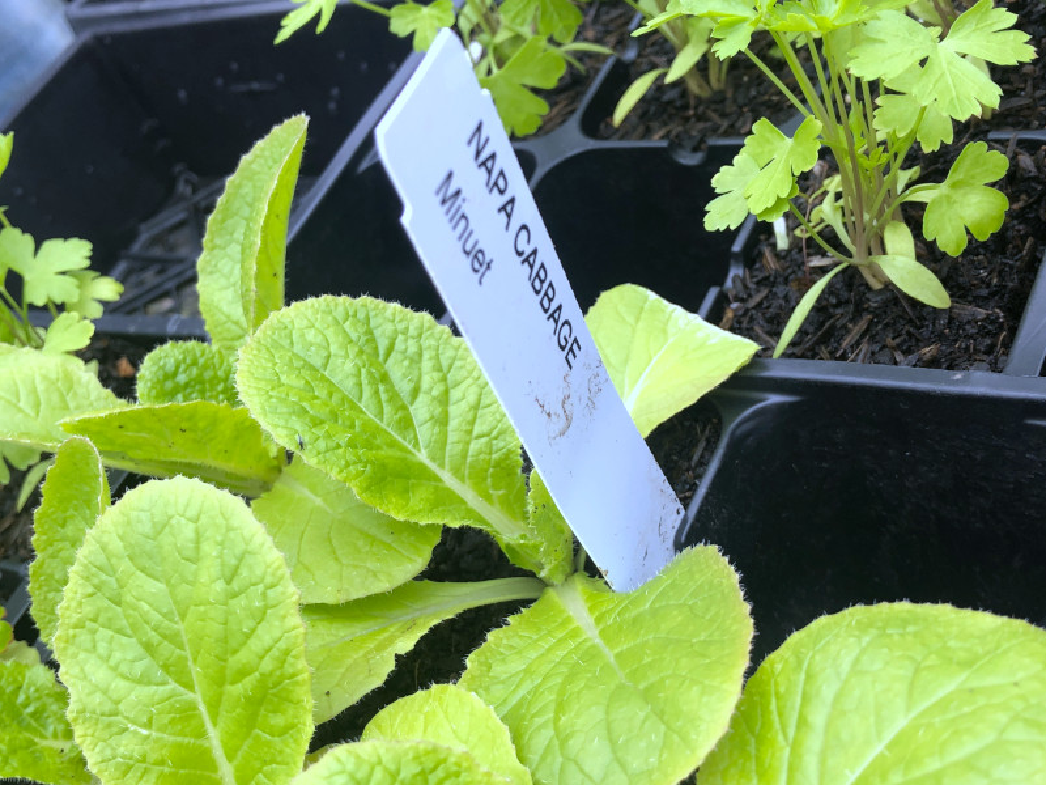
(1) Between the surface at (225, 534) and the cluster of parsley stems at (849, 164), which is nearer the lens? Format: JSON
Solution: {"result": "surface at (225, 534)"}
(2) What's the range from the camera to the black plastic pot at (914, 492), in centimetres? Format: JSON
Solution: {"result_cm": 22.3}
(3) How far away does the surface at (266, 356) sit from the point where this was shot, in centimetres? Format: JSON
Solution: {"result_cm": 20.8}
